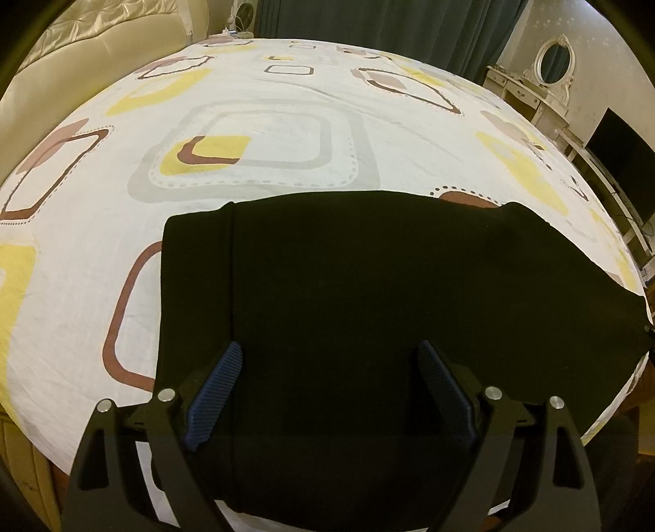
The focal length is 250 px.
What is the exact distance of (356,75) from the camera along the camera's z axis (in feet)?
1.355

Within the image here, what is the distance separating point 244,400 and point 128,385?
65mm

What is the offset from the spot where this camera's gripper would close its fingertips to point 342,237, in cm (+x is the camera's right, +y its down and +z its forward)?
(0.7, -5.5, 0.6)

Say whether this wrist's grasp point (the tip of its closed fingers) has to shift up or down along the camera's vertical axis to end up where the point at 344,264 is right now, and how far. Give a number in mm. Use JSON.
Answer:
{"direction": "up", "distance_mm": 40}

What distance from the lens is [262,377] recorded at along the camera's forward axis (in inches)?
3.75

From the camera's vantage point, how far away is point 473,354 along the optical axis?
114mm

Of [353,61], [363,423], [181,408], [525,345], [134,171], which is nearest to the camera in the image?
[181,408]

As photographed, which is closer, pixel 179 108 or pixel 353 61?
pixel 179 108

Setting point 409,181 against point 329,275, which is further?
point 409,181

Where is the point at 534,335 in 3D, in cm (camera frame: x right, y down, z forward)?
(13.9, 4.1, 12.6)

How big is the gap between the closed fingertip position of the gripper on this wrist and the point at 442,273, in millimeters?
75

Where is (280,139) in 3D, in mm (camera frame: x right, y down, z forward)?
(-48, -129, 210)

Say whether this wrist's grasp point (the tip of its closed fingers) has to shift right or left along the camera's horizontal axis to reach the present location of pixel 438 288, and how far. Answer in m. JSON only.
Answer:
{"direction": "right", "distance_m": 0.060}

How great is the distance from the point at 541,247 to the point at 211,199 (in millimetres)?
285

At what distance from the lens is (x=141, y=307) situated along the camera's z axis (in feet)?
0.356

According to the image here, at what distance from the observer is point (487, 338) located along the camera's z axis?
12.0 centimetres

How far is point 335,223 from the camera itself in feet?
0.461

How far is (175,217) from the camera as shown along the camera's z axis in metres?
0.126

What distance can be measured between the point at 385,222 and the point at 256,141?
149 mm

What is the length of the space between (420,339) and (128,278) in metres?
0.167

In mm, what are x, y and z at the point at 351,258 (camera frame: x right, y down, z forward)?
(11, -9, 130)

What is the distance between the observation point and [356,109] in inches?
11.19

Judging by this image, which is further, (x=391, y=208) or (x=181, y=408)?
(x=391, y=208)

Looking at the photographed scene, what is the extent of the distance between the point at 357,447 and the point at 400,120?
358 mm

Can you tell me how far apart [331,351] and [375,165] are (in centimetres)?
17.1

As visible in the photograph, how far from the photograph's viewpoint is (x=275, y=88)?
0.994ft

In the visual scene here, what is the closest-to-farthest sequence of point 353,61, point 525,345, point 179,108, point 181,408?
point 181,408 < point 525,345 < point 179,108 < point 353,61
